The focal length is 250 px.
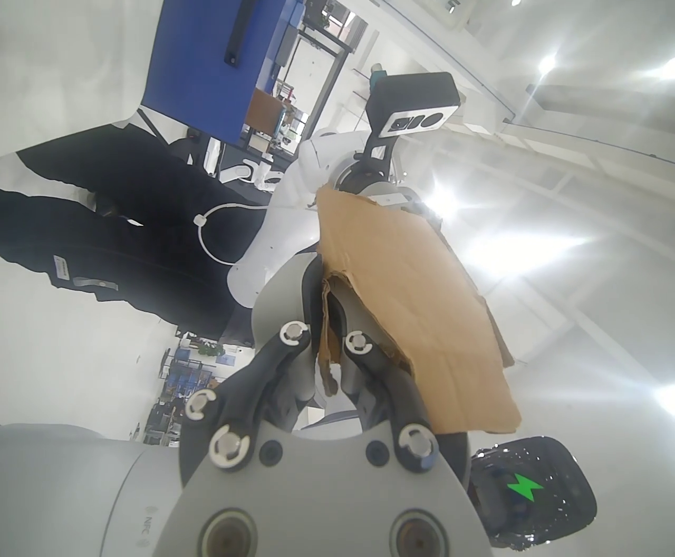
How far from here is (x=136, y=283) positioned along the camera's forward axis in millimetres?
578

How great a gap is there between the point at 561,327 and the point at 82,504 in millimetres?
5339

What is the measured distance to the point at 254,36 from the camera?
423mm

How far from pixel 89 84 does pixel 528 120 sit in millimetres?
6915

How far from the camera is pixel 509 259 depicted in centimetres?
475.8

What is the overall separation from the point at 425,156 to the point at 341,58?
21.577 feet

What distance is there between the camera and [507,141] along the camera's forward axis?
5.140 meters

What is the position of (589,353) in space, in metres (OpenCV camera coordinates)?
(3.683, 1.054, 3.296)

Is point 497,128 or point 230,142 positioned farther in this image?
point 497,128

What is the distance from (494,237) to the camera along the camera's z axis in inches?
199.37

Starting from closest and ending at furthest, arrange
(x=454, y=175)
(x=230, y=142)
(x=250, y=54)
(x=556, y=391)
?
(x=250, y=54) → (x=230, y=142) → (x=556, y=391) → (x=454, y=175)

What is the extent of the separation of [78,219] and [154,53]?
0.413 metres

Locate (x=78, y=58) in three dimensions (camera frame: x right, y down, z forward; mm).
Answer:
(-259, -228, 227)

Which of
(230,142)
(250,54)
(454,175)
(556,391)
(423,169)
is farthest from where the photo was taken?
(423,169)

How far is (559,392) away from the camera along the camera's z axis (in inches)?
135.08

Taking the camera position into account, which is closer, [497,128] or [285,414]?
[285,414]

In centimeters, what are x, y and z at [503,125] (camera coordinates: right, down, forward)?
(369.7, -322.6, 507.2)

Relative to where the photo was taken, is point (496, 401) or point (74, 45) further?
point (74, 45)

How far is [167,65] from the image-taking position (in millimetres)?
398

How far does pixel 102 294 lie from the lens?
0.597 meters

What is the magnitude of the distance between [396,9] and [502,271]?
207.39 inches

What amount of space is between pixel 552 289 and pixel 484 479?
16.761 feet

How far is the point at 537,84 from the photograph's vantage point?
4246 millimetres
